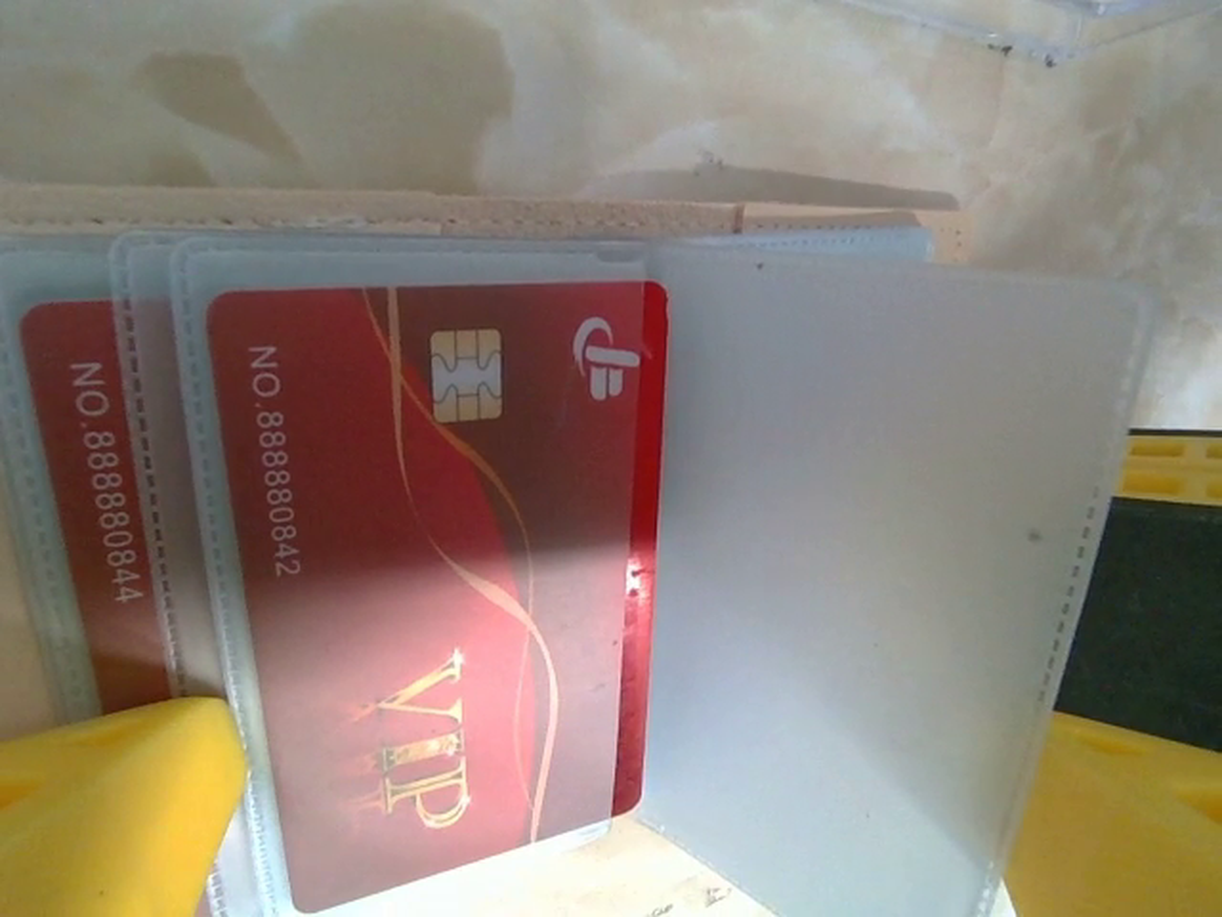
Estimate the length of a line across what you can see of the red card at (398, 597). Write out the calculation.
True size: about 5.4 cm
Edge pixels: (244, 602), (650, 591)
Size in pixels = sqrt((650 - 244)^2 + (602 - 591)^2) = 406 px
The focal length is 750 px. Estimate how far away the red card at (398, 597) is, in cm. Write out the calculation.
Distance = focal length * true size / size in pixels = 750 * 5.4 / 406 = 10.0 cm
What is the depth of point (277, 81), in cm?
8.1
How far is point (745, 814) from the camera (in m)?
0.106
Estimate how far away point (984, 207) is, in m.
0.143
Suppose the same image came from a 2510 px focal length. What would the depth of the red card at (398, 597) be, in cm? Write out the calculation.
Distance = focal length * true size / size in pixels = 2510 * 5.4 / 406 = 33.4 cm
